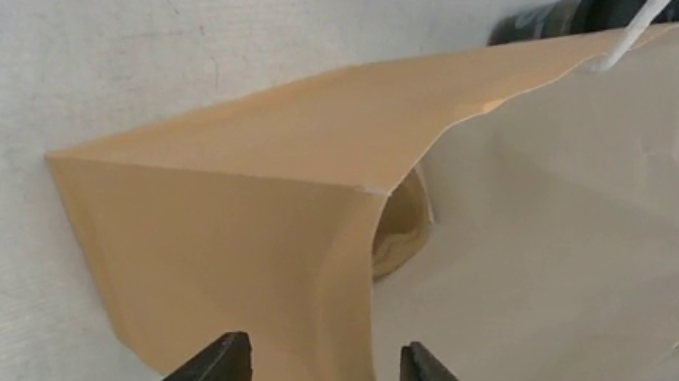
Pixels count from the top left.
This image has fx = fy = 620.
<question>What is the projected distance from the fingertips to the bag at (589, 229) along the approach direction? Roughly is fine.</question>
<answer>14 centimetres</answer>
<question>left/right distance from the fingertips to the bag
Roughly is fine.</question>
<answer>13 centimetres right</answer>
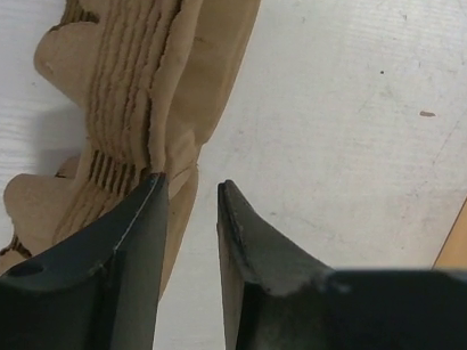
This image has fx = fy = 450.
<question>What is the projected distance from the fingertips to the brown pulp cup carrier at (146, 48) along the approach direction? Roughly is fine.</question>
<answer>3 centimetres</answer>
